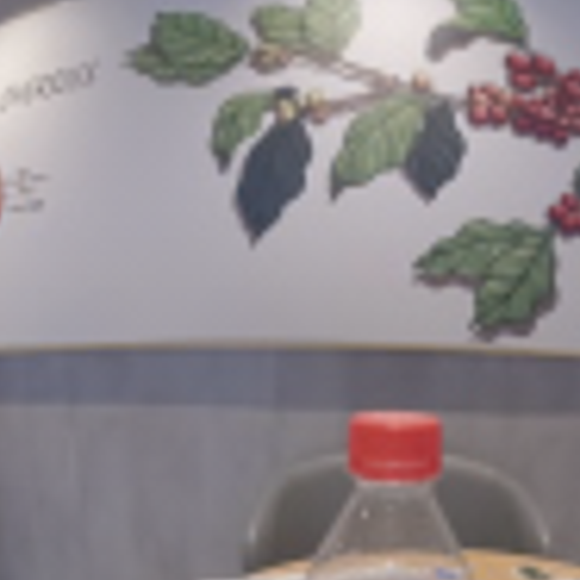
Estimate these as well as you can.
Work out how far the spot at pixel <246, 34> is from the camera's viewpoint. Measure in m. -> 1.487 m
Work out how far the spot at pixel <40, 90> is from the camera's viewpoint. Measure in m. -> 1.559 m
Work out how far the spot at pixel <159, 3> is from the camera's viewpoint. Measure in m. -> 1.537 m
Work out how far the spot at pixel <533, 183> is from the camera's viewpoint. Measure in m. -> 1.360 m
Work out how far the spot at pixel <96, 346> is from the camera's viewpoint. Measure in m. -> 1.466 m
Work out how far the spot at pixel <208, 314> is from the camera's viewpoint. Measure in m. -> 1.430 m
